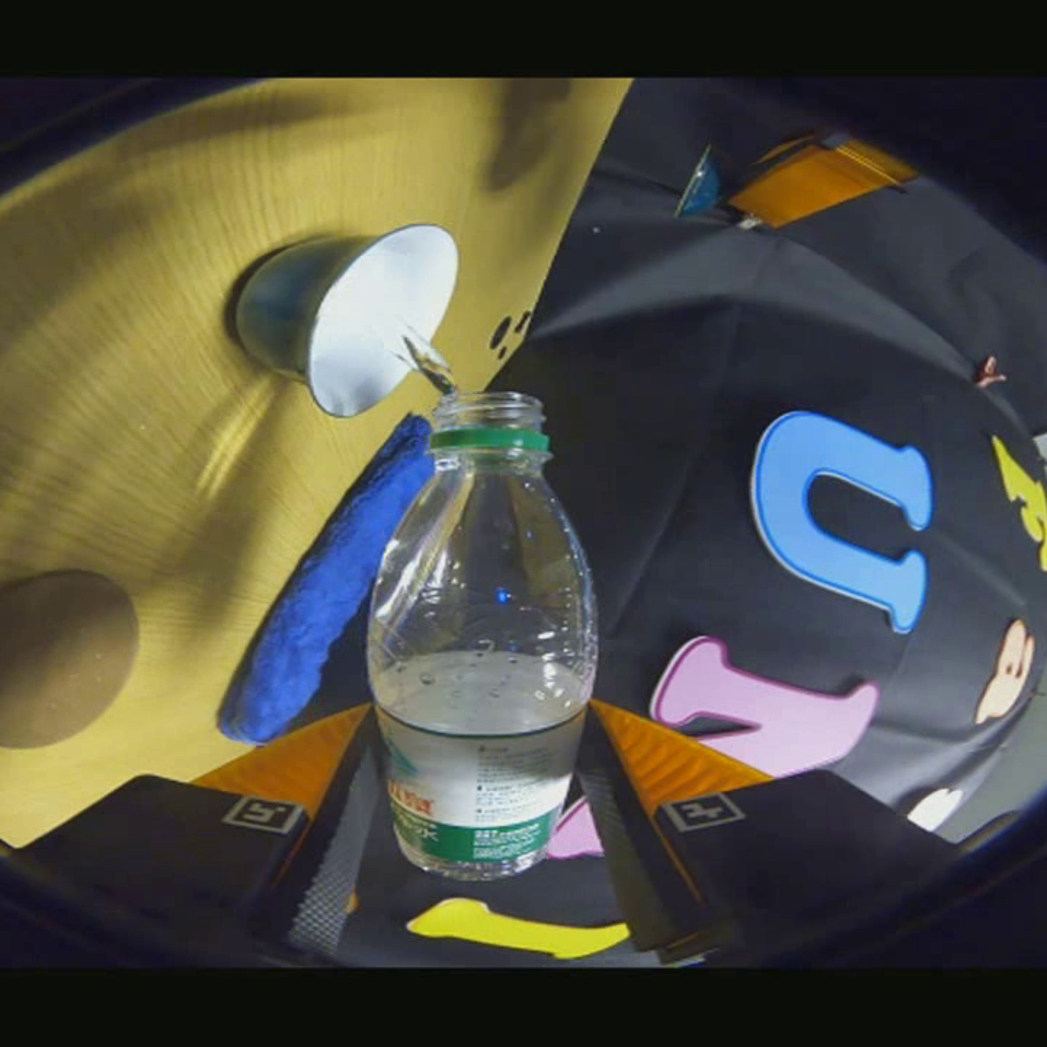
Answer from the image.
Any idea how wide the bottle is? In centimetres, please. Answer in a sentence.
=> It measures about 5.8 centimeters.
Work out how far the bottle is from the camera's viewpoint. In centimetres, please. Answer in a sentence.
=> The camera is 10.9 centimeters from the bottle.
